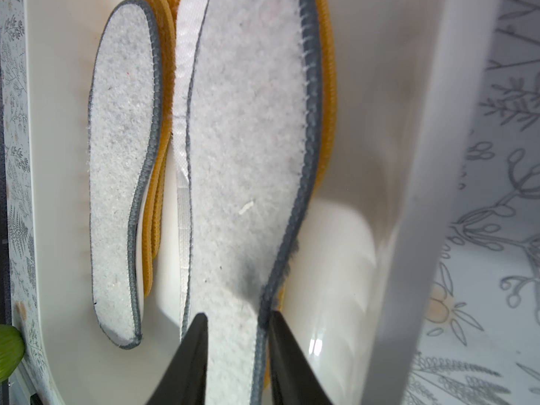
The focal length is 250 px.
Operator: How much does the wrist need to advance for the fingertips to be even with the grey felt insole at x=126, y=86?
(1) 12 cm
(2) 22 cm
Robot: 1
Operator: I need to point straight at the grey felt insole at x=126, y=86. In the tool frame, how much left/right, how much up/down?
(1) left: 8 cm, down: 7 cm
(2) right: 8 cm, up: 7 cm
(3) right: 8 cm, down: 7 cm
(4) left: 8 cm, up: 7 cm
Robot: 4
